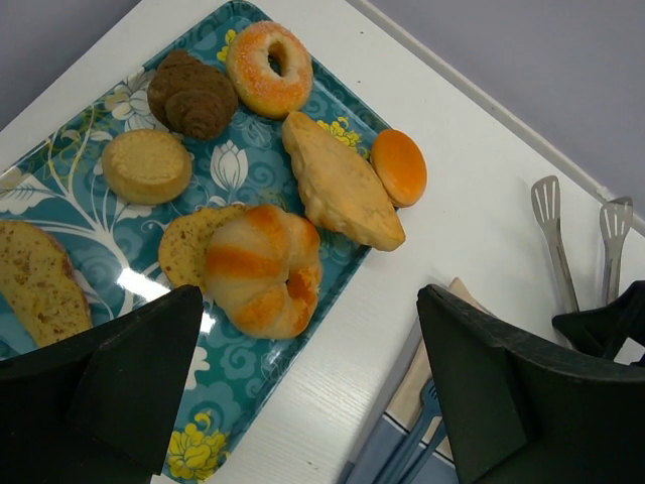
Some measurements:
In standard pixel coordinates, does the smooth orange bun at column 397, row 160 have a larger x-coordinate than the dark ridged croissant?
=> Yes.
Suppose the dark ridged croissant slid a tiny bit right within the picture. Would its on-screen distance from the smooth orange bun grow?
=> No.
